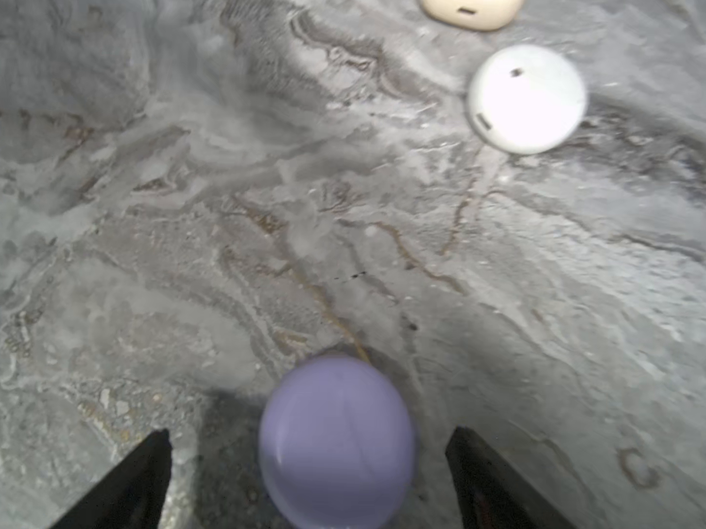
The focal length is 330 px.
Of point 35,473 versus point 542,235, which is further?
point 542,235

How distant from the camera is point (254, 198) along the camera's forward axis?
0.138 metres

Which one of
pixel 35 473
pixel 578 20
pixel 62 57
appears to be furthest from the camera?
pixel 578 20

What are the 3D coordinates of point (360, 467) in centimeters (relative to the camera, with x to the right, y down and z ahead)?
(0.1, 5.4, 9.3)

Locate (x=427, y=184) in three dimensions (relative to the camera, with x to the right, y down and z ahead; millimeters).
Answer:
(32, -34, 154)

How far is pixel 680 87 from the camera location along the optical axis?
0.637 ft

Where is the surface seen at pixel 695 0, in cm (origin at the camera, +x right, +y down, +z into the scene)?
(19.7, -14.4, 21.8)

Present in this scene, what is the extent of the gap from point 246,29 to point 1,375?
18.1cm

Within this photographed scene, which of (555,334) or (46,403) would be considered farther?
(555,334)

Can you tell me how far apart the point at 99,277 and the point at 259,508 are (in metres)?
0.101

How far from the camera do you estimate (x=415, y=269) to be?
0.140 metres

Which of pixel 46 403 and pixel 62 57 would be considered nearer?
pixel 46 403

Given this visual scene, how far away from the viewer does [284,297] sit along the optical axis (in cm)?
12.7

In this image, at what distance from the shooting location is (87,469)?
3.89 inches

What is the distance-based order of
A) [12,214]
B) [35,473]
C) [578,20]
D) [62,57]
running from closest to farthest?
[35,473] → [12,214] → [62,57] → [578,20]

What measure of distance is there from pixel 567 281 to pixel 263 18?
191 mm

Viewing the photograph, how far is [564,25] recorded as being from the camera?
7.79 inches

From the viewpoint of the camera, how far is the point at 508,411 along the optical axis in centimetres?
12.9

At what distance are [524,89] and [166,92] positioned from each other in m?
0.163

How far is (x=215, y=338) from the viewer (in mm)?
118

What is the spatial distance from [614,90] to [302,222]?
176 mm

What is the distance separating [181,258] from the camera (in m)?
0.125
